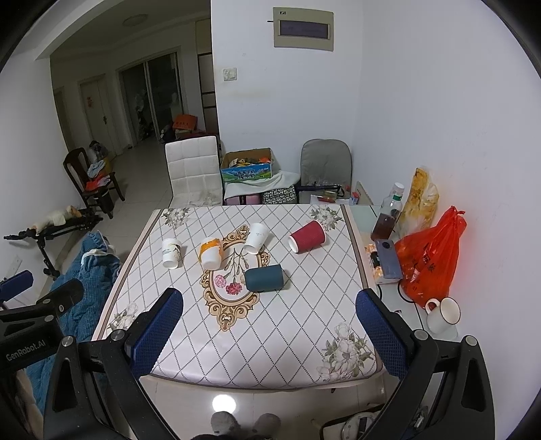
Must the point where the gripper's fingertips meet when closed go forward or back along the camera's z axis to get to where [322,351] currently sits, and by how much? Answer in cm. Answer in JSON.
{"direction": "forward", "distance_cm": 33.6}

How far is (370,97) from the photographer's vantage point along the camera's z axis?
97.2 cm

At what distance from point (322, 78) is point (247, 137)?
2.281 feet

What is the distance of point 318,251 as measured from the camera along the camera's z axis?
2.353 ft

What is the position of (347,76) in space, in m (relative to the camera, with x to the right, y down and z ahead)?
(0.524, -1.020, 1.041)

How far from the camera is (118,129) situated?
11.242 feet

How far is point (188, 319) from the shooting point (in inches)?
20.94

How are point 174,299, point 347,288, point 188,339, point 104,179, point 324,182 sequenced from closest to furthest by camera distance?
point 174,299 < point 188,339 < point 347,288 < point 324,182 < point 104,179

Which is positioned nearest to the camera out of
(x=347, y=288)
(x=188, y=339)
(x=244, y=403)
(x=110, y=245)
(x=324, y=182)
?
(x=188, y=339)

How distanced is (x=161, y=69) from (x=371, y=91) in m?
4.280

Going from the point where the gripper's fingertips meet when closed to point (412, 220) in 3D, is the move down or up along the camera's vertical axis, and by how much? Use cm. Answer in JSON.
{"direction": "up", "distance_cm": 7.1}

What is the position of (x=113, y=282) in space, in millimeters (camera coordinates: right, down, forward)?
(-926, 313, 959)

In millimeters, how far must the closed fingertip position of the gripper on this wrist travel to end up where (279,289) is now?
502

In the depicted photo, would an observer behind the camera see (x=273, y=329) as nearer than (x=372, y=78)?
Yes

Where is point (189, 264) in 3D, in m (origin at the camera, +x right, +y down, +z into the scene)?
(-0.277, 0.119, 0.680)

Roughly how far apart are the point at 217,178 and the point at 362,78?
1260mm

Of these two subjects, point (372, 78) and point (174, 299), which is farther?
point (372, 78)

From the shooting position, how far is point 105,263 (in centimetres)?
94.5

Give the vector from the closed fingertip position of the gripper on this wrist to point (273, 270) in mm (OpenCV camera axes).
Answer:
(10, 79, 450)

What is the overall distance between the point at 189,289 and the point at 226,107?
1.230m

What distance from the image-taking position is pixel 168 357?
439 mm

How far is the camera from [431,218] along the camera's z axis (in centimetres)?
58.1

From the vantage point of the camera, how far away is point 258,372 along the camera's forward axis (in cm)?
42.7

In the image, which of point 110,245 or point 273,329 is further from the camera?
point 110,245

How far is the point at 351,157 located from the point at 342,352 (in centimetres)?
138.2

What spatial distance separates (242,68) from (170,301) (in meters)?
1.452

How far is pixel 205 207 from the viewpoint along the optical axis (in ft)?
2.979
